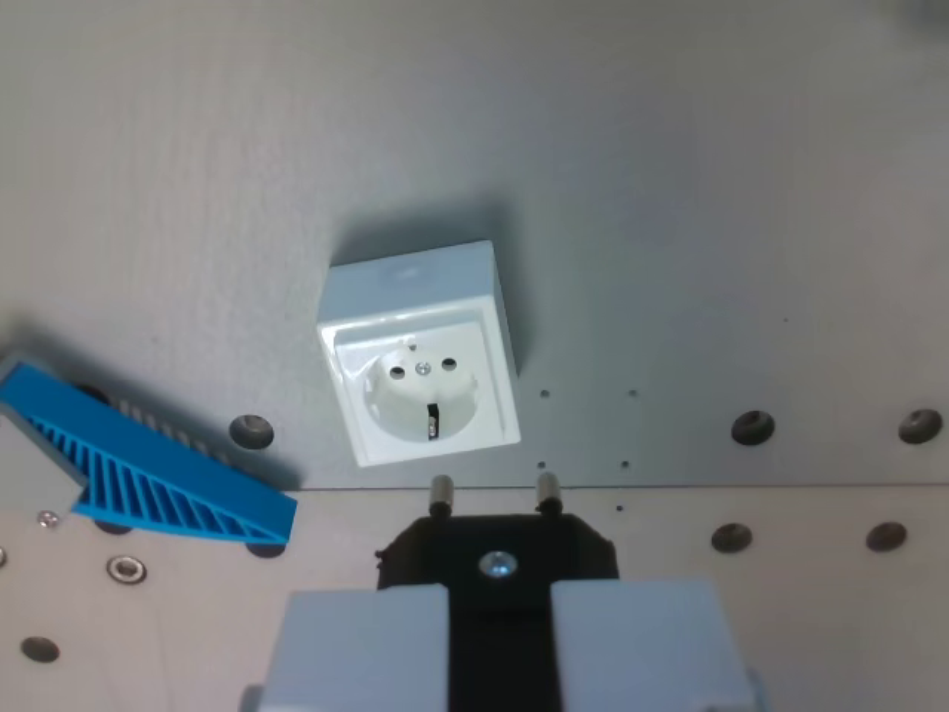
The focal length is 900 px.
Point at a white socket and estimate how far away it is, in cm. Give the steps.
Location: (412, 325)
Endpoints: (400, 257), (434, 454)
Size in pixels = √((434 − 400)² + (454 − 257)²) = 200 px
Real size ≈ 7.3 cm
Depth = focal length × real size / size in pixels = 900 × 7.3 / 200 = 32.9 cm
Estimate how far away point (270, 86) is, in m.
0.304
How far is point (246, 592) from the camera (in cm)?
42.4
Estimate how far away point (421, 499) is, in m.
0.397
